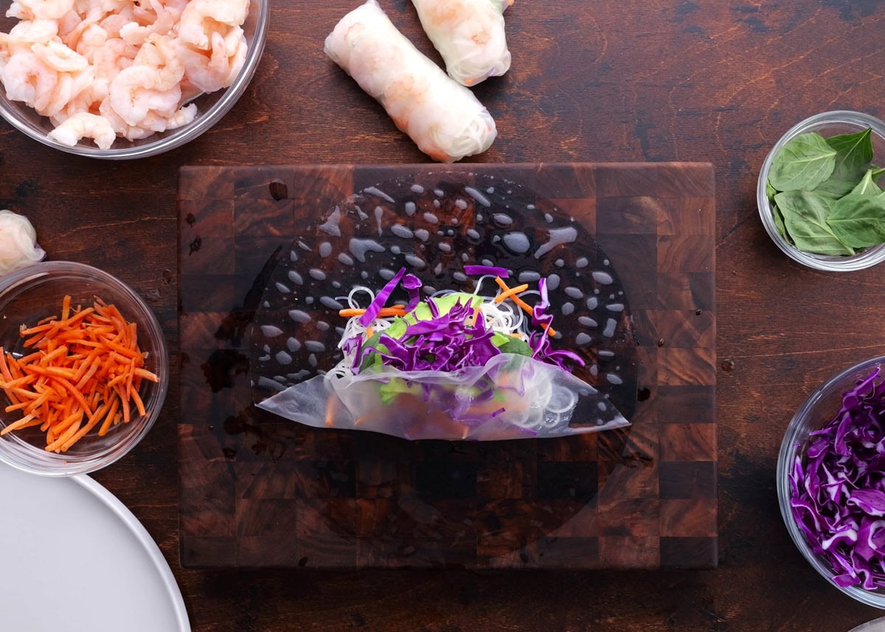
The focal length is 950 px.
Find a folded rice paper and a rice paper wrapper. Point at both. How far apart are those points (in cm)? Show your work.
Folded rice paper: at (446, 318), depth ≈ 53.1 cm
Rice paper wrapper: at (454, 402), depth ≈ 53.0 cm
Difference across the image ≈ 4.7 cm
Depth difference = 53.1 - 53.0 = 0.1 cm
Straight-line distance = √(difference across the image² + depth difference²) = √(4.7² + 0.1²) = 4.7 cm
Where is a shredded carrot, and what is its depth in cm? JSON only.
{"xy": [380, 313], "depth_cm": 54.9}
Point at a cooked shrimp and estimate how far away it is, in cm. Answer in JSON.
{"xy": [141, 95], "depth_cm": 55.3}
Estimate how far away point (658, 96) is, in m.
0.593
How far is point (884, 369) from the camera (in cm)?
57.6
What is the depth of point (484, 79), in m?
0.582
